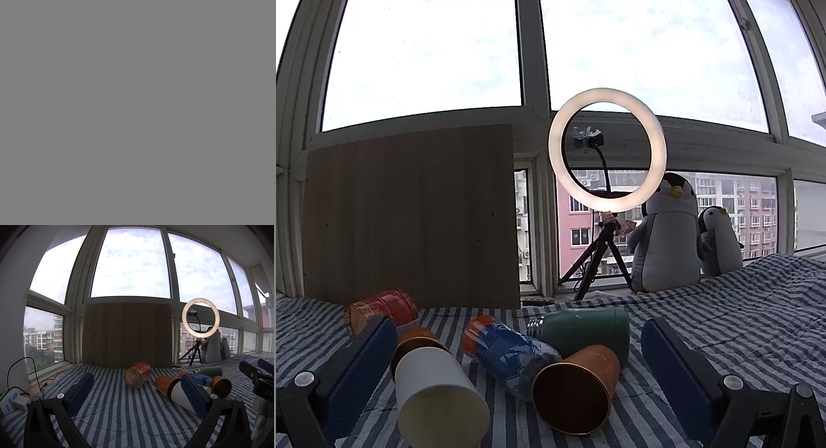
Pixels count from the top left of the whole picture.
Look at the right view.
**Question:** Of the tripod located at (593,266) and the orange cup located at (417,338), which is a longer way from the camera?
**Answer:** tripod

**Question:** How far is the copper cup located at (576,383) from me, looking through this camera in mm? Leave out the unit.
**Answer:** 245

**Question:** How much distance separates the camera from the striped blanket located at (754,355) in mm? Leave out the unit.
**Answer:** 291

